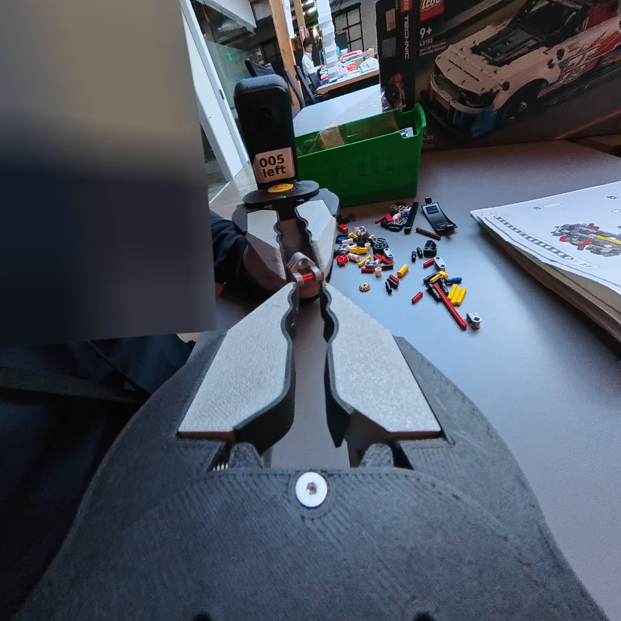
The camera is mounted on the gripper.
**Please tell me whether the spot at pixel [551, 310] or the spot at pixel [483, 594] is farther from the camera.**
spot at pixel [551, 310]

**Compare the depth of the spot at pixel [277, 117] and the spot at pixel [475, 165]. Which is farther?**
spot at pixel [475, 165]

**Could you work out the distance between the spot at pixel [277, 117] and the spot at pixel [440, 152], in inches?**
20.1

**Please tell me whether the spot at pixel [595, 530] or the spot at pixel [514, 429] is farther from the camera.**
spot at pixel [514, 429]

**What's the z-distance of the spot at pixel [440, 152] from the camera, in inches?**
22.7

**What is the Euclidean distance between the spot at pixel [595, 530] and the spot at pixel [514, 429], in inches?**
2.0

